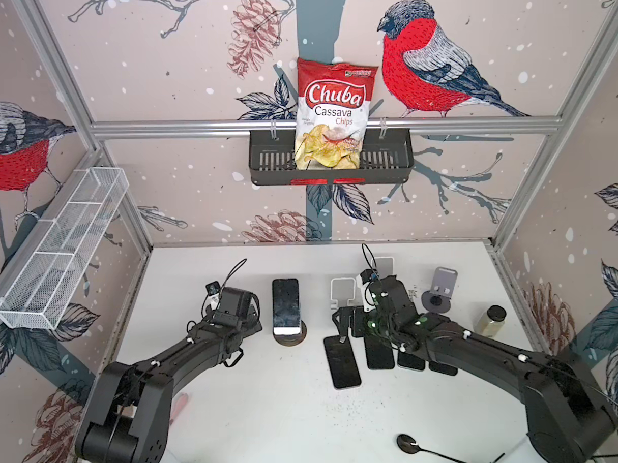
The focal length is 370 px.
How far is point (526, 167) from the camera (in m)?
1.064
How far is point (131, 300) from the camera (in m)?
1.160
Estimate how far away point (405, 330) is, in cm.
66.0
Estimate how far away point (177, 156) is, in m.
1.040
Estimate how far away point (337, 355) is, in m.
0.961
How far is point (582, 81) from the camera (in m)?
0.860
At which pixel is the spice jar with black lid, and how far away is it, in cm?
(490, 323), 94.1 cm
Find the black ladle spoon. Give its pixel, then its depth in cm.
(407, 443), 81.0 cm
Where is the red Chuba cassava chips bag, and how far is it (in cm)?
(332, 99), 84.4 cm
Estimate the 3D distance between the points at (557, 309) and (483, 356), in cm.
61.4
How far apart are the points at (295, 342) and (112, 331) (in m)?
0.544
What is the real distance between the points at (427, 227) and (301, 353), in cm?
61.2
